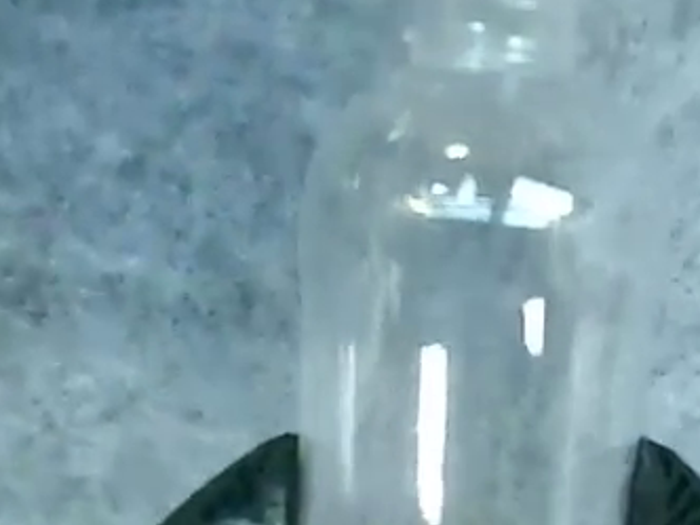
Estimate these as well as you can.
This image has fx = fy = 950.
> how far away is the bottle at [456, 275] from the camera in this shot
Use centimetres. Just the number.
12
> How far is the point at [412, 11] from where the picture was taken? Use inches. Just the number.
5
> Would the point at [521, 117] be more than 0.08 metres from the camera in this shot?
Yes
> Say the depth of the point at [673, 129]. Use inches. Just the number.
5
